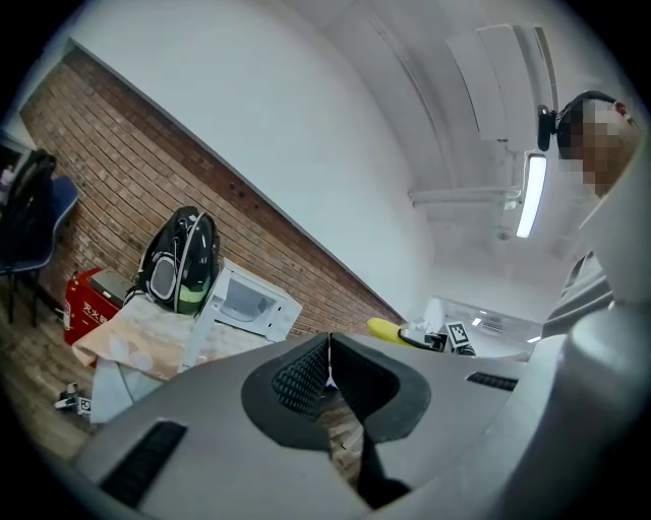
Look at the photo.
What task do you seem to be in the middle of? Handling a microwave
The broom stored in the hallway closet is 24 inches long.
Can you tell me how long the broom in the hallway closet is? 24 inches
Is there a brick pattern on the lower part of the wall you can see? Yes, there is
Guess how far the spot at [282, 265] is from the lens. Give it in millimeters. 1039 millimetres.
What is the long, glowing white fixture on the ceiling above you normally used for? It is normally used to light up the room.
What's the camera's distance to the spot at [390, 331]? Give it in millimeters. 318 millimetres.
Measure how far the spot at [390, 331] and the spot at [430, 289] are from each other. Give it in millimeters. 3034 millimetres.
